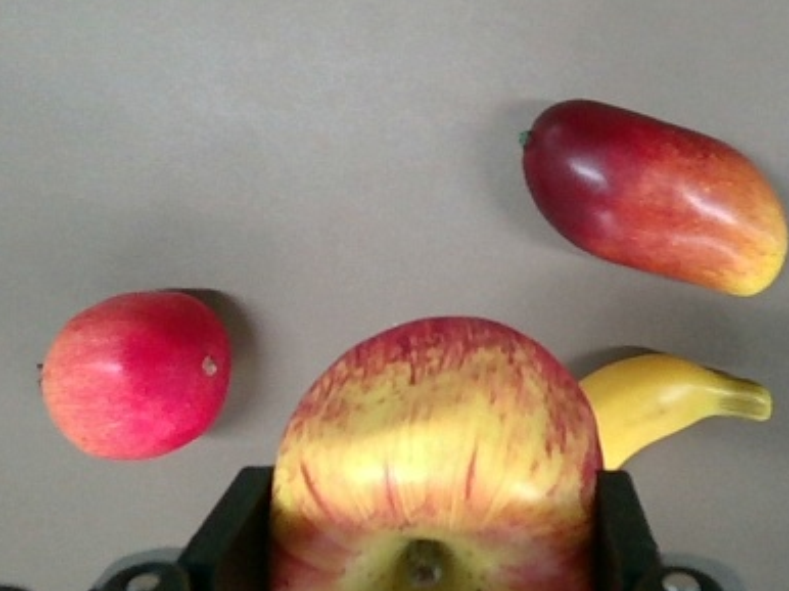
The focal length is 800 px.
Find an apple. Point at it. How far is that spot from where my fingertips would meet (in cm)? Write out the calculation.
Where the fingertips would meet: at (433, 531), depth ≈ 16.4 cm
Apple: at (432, 506), depth ≈ 13.0 cm
Ahead = object depth − fingertip depth = 13.0 − 16.4 = -3.4 cm
Right of the fingertips ≈ 0.2 cm
Down from the fingertips ≈ -1.7 cm
Total distance = √(ahead² + right² + down²) = √((-3.4)² + 0.2² + (-1.7)²) = 3.8 cm
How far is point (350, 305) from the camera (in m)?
0.39
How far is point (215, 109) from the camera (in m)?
0.38
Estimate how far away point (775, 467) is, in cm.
38.4
